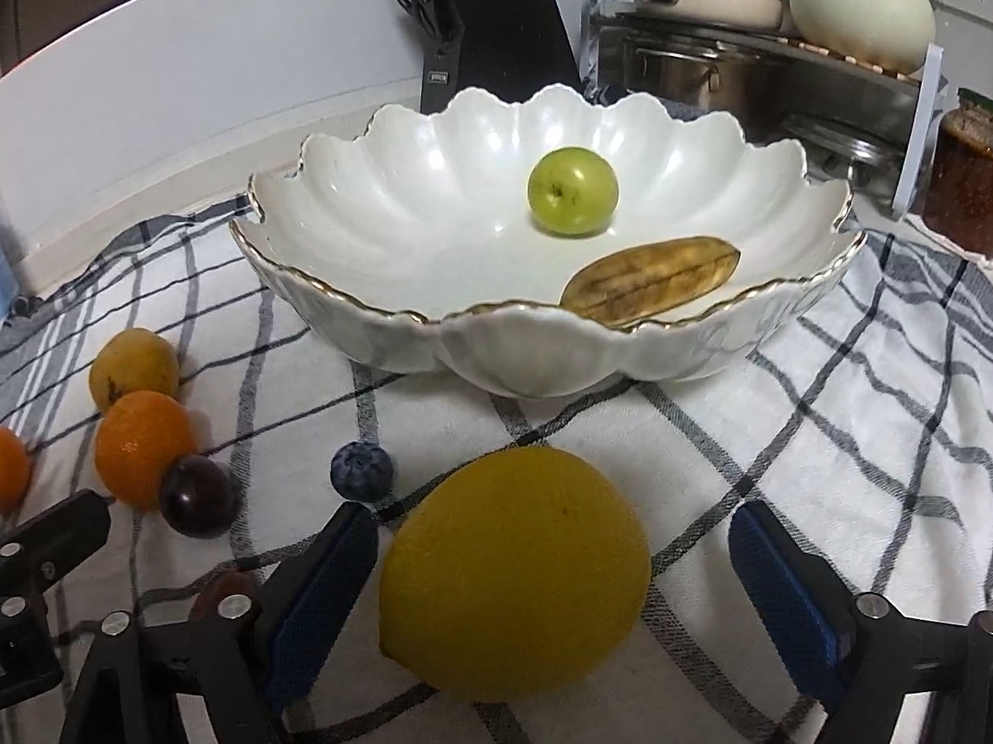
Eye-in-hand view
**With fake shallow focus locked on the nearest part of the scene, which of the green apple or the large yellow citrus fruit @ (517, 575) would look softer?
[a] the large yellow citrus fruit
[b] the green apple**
b

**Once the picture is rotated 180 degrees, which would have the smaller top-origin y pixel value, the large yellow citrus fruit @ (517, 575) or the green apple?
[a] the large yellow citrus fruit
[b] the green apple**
a

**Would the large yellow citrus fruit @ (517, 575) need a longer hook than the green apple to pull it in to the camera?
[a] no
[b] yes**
a

